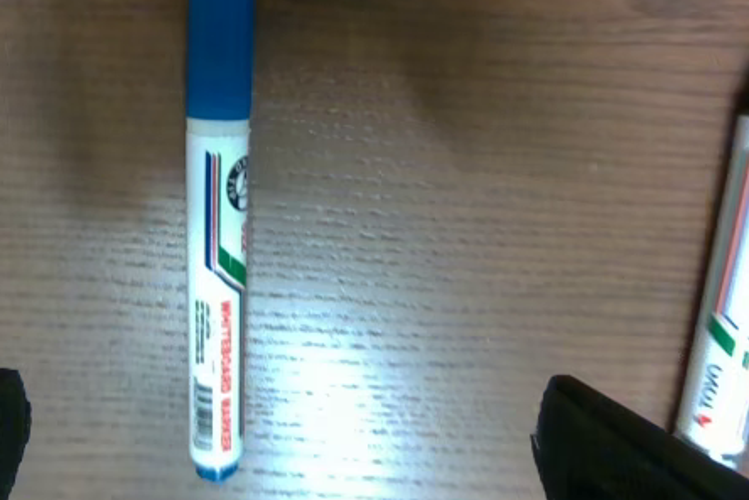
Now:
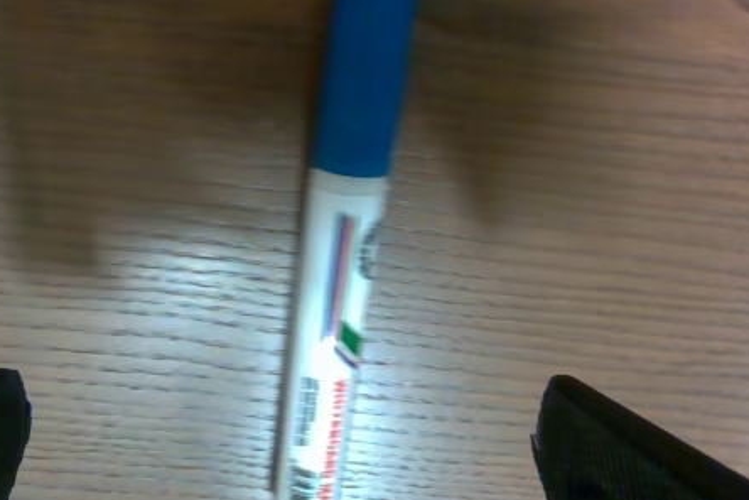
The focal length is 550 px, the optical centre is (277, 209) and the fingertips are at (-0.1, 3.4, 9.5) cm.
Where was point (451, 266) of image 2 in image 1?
[323, 202]
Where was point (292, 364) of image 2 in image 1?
[189, 292]
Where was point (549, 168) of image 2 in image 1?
[399, 112]
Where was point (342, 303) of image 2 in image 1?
[217, 234]
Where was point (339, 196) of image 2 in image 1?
[209, 139]
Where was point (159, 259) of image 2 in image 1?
[72, 208]
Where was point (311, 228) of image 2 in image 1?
[189, 169]
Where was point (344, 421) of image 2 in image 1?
[235, 337]
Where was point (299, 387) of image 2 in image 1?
[194, 309]
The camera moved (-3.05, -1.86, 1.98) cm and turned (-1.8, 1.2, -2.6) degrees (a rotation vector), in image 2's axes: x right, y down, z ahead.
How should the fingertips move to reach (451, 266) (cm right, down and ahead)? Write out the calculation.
In image 1: (323, 202)
Lens distortion: small
Without the rotation = (323, 202) rotated by (1.8, -1.2, 2.6) degrees = (312, 187)
Parallax in x = 312 − 451 = -139 px
Pixels from centre = 312 − 277 = 35 px
Depth = (focal length × move right − pixels from centre × move ahead) ÷ parallax = (550 × (-3.05) − 35 × 1.98) ÷ (-139) = (-1677.5 − 69.3) ÷ (-139) = -1746.8 ÷ (-139) = 12.6 cm
Right of the camera = (x − centre x) × depth ÷ focal length = (451 − 277) × 12.6 ÷ 550 = 4.0 cm
Down from the camera = (y − centre y) × depth ÷ focal length = (266 − 209) × 12.6 ÷ 550 = 1.3 cm
From the fingertips = (right, down, depth) − fingertips = (4.0, 1.3, 12.6) − (-0.1, 3.4, 9.5) = (4.1, -2.1, 3.1) cm
Is that point where the fingertips would close? no
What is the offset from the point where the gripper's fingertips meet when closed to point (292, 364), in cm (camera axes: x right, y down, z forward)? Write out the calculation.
In image 1: (189, 292)
Lens distortion: small
Without the rotation = (189, 292) rotated by (1.8, -1.2, 2.6) degrees = (174, 270)
Parallax in x = 174 − 292 = -118 px
Pixels from centre = 174 − 277 = -103 px
Depth = (focal length × move right − pixels from centre × move ahead) ÷ parallax = (550 × (-3.05) − (-103) × 1.98) ÷ (-118) = (-1677.5 − (-203.94)) ÷ (-118) = -1473.56 ÷ (-118) = 12.5 cm
Right of the camera = (x − centre x) × depth ÷ focal length = (292 − 277) × 12.5 ÷ 550 = 0.3 cm
Down from the camera = (y − centre y) × depth ÷ focal length = (364 − 209) × 12.5 ÷ 550 = 3.5 cm
From the fingertips = (right, down, depth) − fingertips = (0.3, 3.5, 12.5) − (-0.1, 3.4, 9.5) = (0.4, 0.1, 3.0) cm
Is that point where the fingertips would close? no
